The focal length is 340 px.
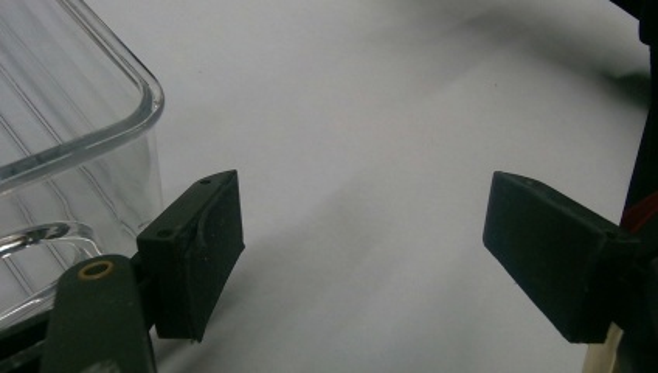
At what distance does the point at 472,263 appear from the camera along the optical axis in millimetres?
156

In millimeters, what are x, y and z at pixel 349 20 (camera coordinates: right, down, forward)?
(14, -115, 232)

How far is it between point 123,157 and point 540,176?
225 millimetres

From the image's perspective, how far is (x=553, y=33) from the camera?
329 mm

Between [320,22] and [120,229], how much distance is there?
0.574 ft

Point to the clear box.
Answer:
[62, 117]

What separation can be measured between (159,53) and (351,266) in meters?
0.14

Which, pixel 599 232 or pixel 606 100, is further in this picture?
pixel 606 100

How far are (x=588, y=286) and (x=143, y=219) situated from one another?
12.9cm

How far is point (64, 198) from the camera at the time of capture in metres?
0.11

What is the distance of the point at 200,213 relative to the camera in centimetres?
6.9

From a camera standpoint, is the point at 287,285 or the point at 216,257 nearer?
the point at 216,257

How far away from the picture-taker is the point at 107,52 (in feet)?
0.50

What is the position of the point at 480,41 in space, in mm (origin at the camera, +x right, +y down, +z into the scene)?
(125, -121, 278)

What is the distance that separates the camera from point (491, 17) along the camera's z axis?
0.31 meters

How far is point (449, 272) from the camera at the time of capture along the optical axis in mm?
150

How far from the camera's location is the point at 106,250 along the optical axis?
0.11m

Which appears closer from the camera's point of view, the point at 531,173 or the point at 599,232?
the point at 599,232
